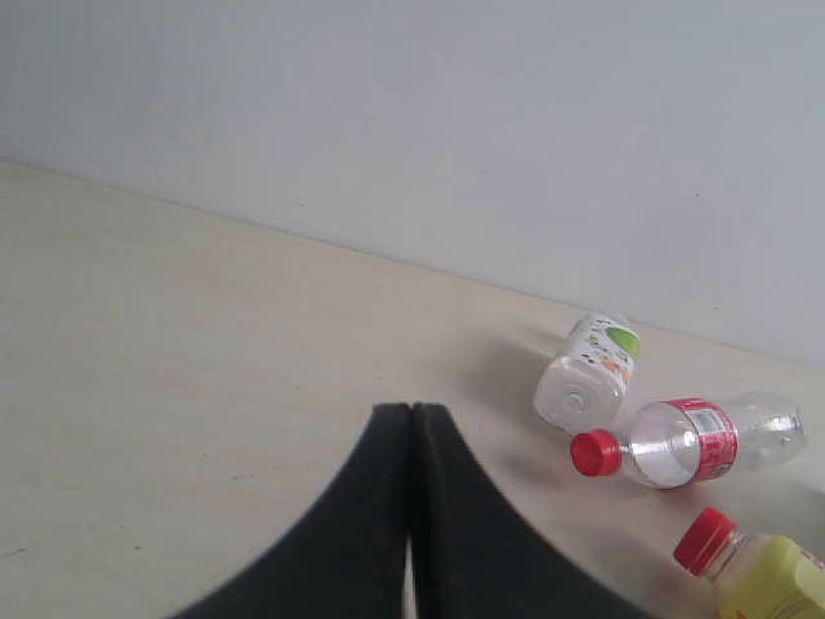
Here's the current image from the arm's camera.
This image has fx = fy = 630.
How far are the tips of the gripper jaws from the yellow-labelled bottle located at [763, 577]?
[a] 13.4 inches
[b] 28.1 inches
a

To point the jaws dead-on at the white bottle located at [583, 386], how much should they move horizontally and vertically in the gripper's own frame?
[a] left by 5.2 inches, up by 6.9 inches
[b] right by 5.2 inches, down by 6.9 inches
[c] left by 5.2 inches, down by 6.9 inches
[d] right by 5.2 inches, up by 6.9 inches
b

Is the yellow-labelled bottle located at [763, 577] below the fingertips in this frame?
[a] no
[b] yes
b

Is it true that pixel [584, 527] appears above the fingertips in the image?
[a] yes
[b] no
b

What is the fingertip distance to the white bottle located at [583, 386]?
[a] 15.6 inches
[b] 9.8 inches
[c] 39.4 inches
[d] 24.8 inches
a

